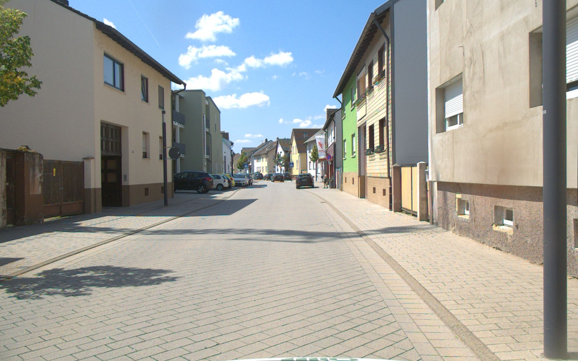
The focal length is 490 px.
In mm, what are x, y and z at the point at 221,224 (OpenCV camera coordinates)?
(-2140, 1330, 14389)

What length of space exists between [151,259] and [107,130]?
14438 millimetres

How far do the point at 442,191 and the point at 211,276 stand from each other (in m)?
7.35

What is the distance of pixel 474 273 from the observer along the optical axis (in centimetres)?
692

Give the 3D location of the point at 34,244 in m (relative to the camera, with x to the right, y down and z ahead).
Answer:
(-5.67, 1.39, 10.64)

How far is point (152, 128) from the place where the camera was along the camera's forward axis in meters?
26.8

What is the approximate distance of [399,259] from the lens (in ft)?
26.9

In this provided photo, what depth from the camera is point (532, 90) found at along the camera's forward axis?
24.0ft

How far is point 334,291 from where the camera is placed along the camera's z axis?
6296 millimetres

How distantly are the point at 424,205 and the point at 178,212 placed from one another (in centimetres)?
1030

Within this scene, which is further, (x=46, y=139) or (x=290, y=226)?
(x=46, y=139)

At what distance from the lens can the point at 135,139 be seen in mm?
24019

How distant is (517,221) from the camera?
8189 millimetres

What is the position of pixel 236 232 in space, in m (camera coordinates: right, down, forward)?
(-1.45, 1.32, 12.22)

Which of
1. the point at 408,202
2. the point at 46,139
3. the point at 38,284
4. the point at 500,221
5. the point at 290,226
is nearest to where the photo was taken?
the point at 38,284

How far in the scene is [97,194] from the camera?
19.5 m

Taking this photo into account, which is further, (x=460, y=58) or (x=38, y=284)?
(x=460, y=58)

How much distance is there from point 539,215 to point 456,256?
4.85ft

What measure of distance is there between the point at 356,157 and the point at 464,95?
19185 mm

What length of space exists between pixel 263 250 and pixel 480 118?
15.8 feet

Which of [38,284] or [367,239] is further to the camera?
[367,239]

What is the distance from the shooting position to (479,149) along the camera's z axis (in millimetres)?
9385

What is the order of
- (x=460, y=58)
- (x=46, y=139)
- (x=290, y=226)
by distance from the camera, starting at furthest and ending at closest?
(x=46, y=139)
(x=290, y=226)
(x=460, y=58)
